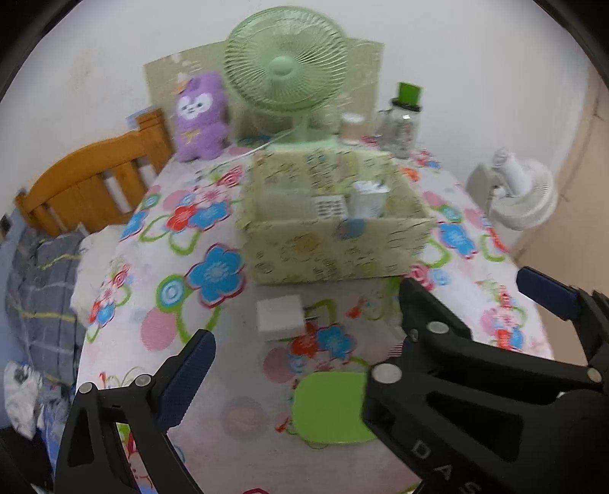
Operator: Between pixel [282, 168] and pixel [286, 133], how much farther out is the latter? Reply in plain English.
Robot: Around 16.5 cm deeper.
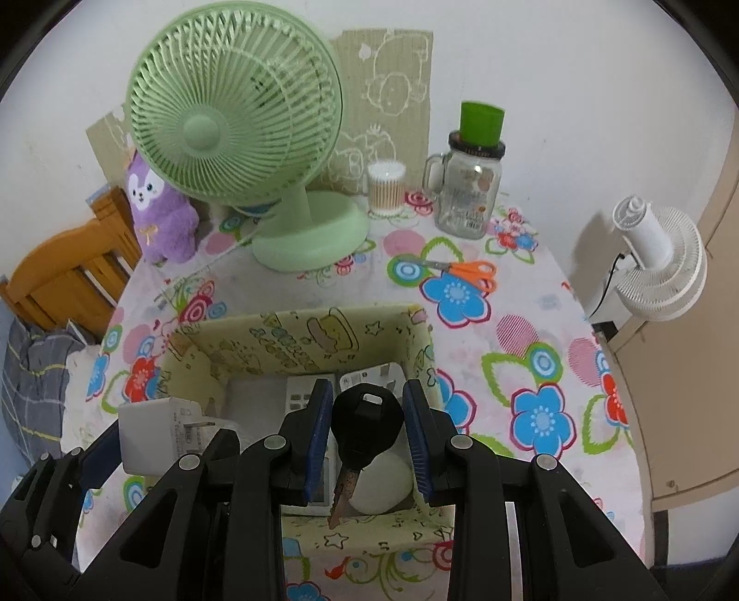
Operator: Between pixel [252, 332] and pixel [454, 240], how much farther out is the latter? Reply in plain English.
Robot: Around 17.7 cm deeper.
